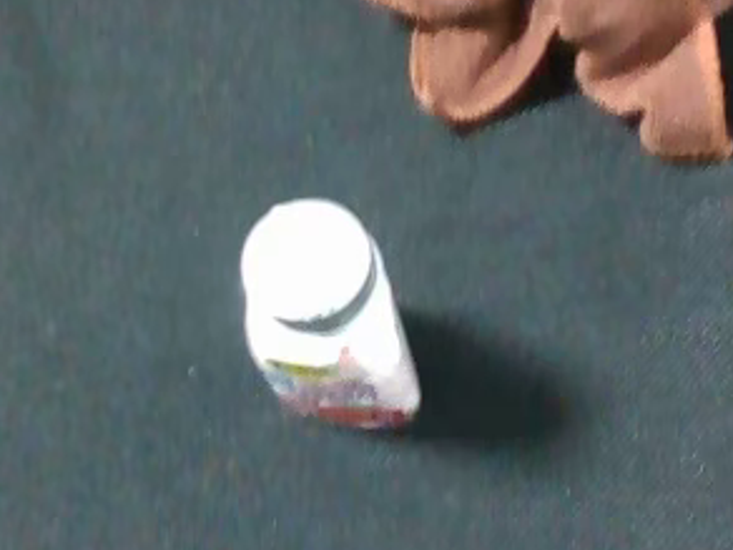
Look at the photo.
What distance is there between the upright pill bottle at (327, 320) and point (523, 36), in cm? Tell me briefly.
About 14.7 centimeters.
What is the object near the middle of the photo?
A capped bottle, like a pill bottle
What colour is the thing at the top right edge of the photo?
It is reddish brown.
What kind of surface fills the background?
A plain, dark grey-green surface
